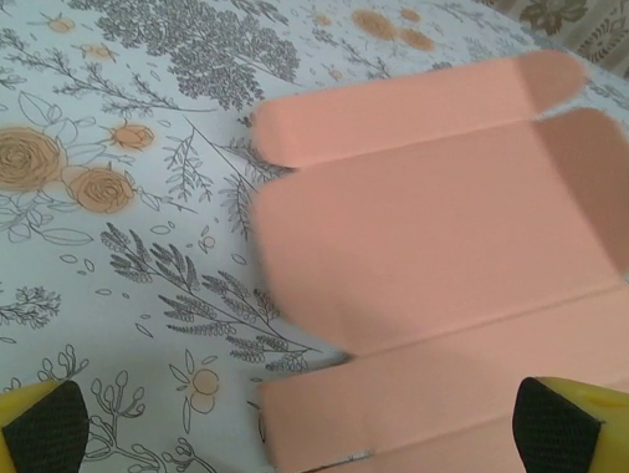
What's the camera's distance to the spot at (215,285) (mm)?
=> Roughly 222 mm.
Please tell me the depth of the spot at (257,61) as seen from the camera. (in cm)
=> The depth is 32.4 cm.
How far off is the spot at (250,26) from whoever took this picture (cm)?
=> The spot at (250,26) sits about 34.3 cm away.
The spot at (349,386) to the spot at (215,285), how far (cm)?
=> roughly 7.5 cm
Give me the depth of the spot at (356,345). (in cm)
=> It's roughly 22.2 cm from the lens.
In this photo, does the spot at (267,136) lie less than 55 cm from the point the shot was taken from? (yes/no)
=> Yes.
